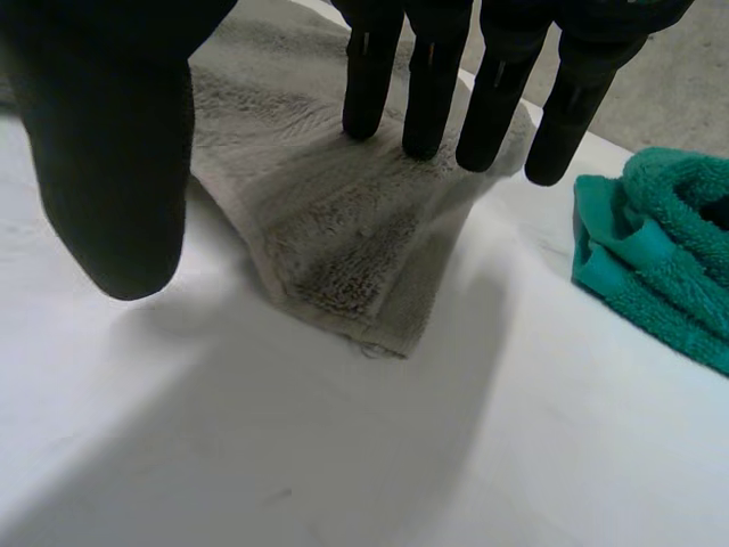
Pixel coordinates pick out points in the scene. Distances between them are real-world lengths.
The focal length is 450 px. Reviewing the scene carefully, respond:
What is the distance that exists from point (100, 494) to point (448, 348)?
103mm

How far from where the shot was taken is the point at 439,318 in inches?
6.21

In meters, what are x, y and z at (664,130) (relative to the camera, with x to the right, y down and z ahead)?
(0.353, -0.162, 0.515)

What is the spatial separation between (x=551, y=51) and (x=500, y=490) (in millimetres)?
549

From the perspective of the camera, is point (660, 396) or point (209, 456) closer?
point (209, 456)

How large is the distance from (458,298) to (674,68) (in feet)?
1.627

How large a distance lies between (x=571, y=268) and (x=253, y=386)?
0.176 meters

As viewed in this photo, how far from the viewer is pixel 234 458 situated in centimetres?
9.8

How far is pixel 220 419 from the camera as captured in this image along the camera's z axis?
104mm

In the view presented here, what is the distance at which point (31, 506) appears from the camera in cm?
8.2

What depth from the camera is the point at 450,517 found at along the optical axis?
0.344 ft

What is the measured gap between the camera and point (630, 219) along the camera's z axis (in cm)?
22.7

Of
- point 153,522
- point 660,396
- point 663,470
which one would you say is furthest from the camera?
point 660,396

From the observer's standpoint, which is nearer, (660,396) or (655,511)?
(655,511)

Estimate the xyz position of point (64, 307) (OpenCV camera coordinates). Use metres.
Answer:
(-0.075, 0.009, 0.112)

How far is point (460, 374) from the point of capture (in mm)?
142

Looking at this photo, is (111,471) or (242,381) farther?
(242,381)

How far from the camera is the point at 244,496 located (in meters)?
0.093

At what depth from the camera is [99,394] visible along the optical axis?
0.099 m

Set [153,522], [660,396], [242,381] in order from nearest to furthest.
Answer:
[153,522]
[242,381]
[660,396]

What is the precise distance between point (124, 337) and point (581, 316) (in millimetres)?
174

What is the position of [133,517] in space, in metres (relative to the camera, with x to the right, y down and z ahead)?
(-0.043, 0.047, 0.085)

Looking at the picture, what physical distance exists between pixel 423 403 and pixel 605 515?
0.056 metres
